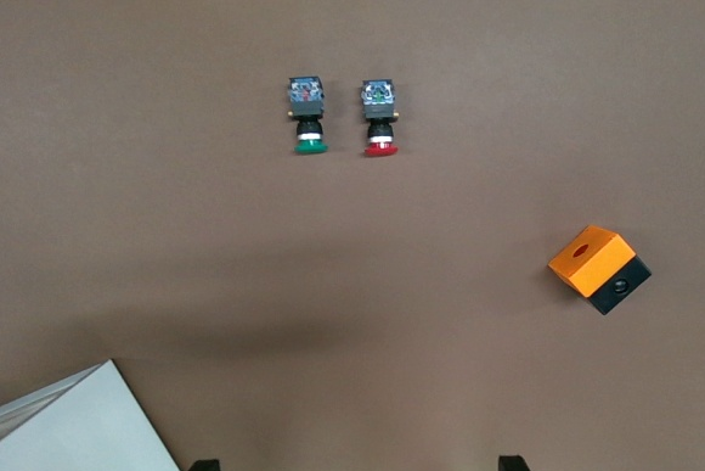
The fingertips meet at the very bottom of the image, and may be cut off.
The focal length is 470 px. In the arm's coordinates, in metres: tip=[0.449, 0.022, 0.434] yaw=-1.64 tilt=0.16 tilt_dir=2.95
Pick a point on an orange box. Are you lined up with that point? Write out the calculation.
Orange box: pixel (598, 252)
Going straight down, the gripper lands at: (386, 245)
Offset right in the picture ≈ 0.236 m
Offset up in the picture ≈ 0.002 m
Picture right, in the arm's axes = (cos(yaw), sin(yaw)) = (cos(-1.64), sin(-1.64)) = (-0.069, -0.998)
Picture up, in the arm's axes = (-sin(yaw), cos(yaw)) = (0.998, -0.069)
Move = offset right × picture right + offset up × picture up = 0.236 × (-0.069, -0.998) + 0.002 × (0.998, -0.069) = (-0.014, -0.236) m
Target = tip + move = (0.449, 0.022) + (-0.014, -0.236) = (0.435, -0.214) m
Length of the move = √((-0.014)² + (-0.236)²) = 0.236 m
Lined up (within 0.02 m)? 0.236 ≥ 0.02, so no
